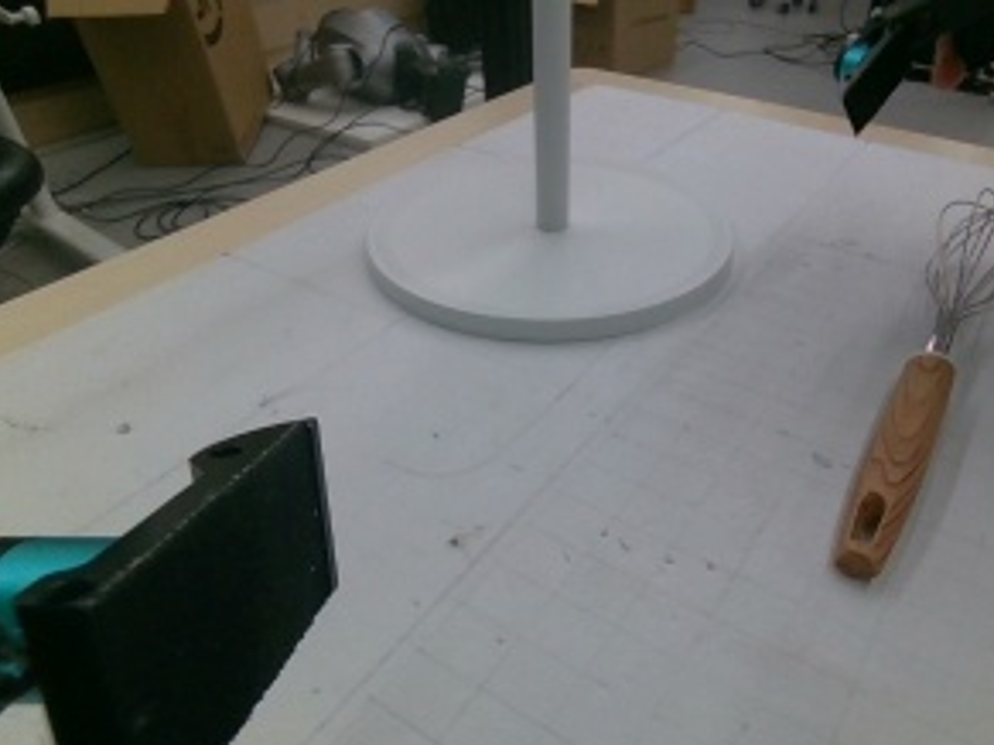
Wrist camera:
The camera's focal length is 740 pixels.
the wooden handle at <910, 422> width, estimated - 22 mm
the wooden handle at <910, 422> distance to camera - 291 mm
